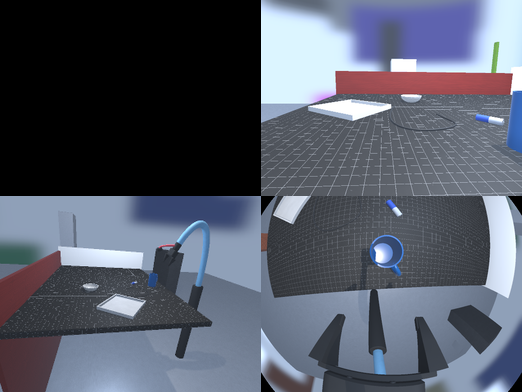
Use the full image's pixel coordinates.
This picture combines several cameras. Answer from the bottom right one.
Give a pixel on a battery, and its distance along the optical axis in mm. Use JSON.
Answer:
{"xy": [394, 208], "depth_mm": 198}

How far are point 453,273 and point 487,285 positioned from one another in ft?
1.31

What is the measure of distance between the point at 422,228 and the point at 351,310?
118.7 cm

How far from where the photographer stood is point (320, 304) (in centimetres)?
104.0

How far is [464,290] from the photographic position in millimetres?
1423

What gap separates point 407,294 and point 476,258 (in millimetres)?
943

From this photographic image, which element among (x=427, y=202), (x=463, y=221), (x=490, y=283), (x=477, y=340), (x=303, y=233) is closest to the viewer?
(x=303, y=233)

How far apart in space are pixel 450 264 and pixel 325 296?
1309 millimetres

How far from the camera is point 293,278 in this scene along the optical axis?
22.0 centimetres

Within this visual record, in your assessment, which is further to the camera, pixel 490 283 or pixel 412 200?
pixel 490 283

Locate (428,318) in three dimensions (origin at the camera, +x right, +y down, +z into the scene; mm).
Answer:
(616, 405, 1463)

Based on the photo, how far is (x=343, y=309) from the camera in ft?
3.71

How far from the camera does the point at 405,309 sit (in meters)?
1.30

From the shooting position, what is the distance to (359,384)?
43 mm

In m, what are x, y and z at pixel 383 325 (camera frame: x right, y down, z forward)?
(-0.123, 0.459, 1.339)

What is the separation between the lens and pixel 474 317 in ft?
4.00

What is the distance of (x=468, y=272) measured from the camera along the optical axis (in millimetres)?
351

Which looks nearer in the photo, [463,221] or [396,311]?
[463,221]

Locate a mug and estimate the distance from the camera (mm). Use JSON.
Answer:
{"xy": [387, 252], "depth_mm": 262}
